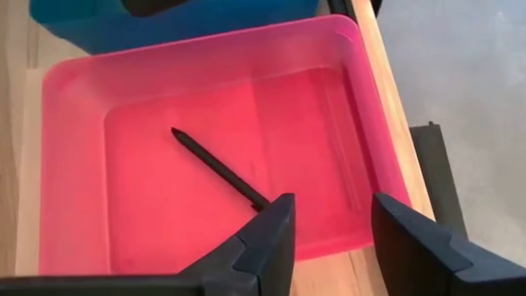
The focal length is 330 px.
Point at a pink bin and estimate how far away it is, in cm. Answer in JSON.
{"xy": [264, 89], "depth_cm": 33.0}
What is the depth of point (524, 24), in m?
1.393
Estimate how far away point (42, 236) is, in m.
0.220
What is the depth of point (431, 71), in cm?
132.8
